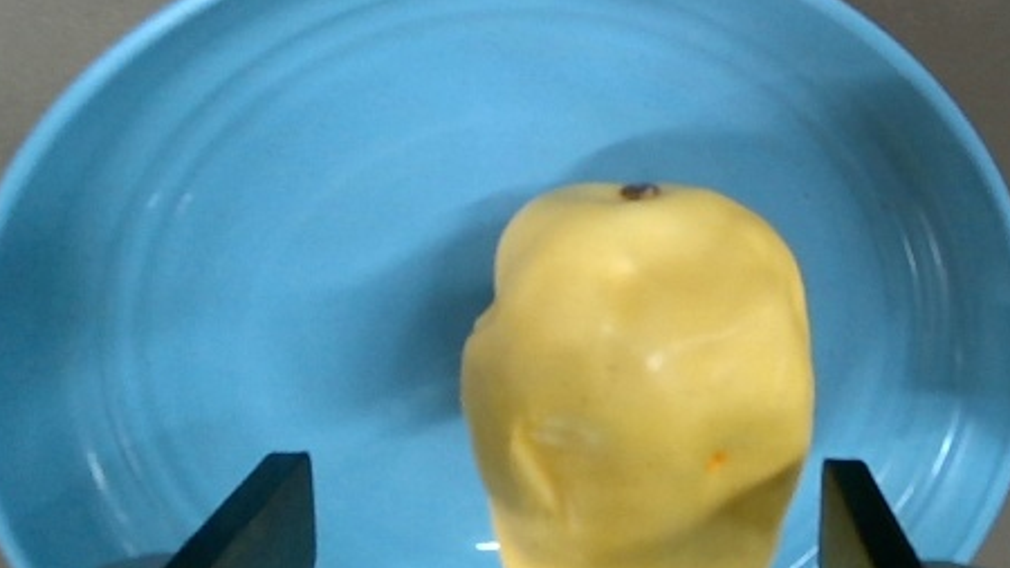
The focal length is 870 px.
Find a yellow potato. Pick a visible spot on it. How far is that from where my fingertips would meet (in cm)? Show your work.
Where the fingertips would meet: pixel (574, 477), depth ≈ 16.4 cm
Yellow potato: pixel (638, 405), depth ≈ 12.8 cm
Forward = object depth - fingertip depth = 12.8 - 16.4 = -3.6 cm
Right of the fingertips ≈ 1.2 cm
Down from the fingertips ≈ -2.4 cm
Straight-line distance = √(forward² + right² + down²) = √((-3.6)² + 1.2² + (-2.4)²) = 4.5 cm
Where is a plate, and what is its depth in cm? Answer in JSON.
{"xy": [248, 250], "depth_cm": 16.4}
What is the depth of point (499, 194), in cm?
16.4
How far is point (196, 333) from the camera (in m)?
0.168
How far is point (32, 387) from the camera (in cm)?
15.8
